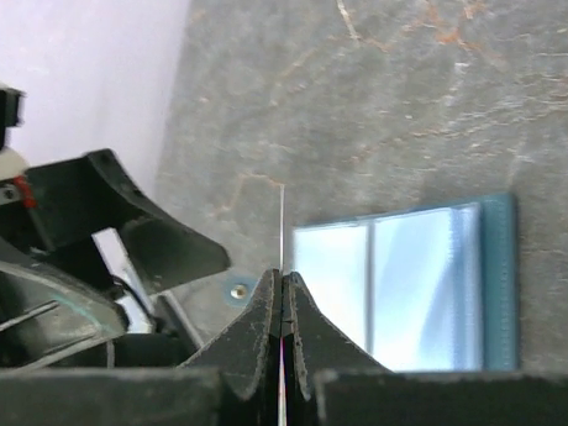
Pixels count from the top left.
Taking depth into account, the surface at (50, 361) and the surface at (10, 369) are 3 cm apart.
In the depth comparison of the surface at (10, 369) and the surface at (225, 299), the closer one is the surface at (10, 369).
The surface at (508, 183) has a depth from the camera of 21 cm.
